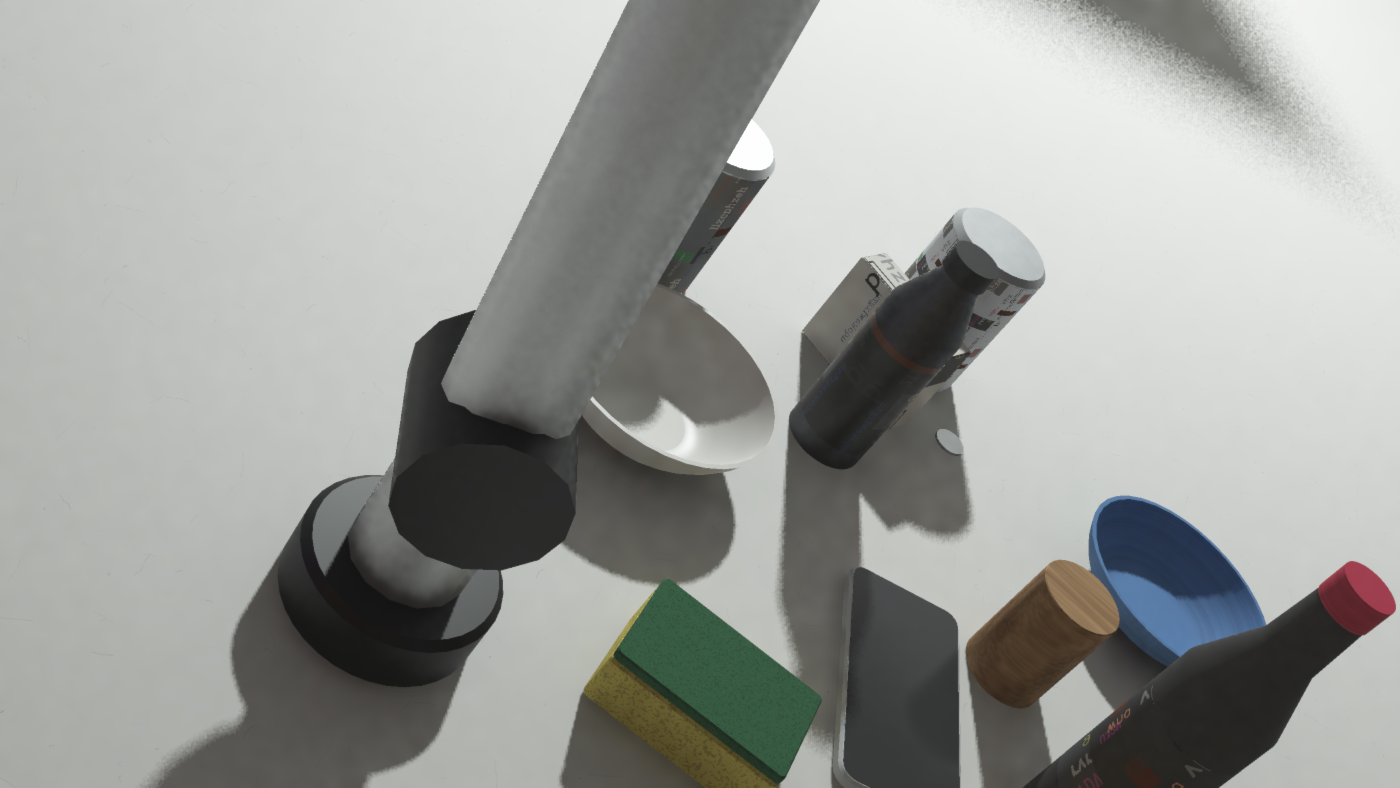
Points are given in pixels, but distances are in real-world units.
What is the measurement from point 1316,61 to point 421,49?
4.947ft

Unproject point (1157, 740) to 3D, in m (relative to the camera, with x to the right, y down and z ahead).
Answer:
(0.224, 0.170, 0.823)

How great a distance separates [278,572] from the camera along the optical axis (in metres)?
0.743

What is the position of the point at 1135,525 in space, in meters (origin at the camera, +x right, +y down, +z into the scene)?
(0.292, 0.088, 1.127)

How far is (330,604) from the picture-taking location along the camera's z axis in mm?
711

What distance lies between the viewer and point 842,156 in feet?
4.299

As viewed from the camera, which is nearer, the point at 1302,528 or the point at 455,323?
the point at 455,323

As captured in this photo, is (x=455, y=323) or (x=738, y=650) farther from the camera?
(x=738, y=650)

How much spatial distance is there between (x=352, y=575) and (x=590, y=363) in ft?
0.532

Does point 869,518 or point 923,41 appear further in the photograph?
point 923,41

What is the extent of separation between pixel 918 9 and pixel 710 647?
951 millimetres

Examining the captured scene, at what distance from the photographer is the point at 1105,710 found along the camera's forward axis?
1005mm

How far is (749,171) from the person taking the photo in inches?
38.81

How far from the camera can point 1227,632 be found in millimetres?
1106

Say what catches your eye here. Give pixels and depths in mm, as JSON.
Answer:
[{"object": "cylinder", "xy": [1042, 634], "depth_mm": 926}, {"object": "phone", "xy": [896, 689], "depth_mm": 904}]

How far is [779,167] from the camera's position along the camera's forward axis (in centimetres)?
124.5

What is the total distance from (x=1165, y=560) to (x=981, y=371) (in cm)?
18.3

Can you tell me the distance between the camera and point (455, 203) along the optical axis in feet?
3.291
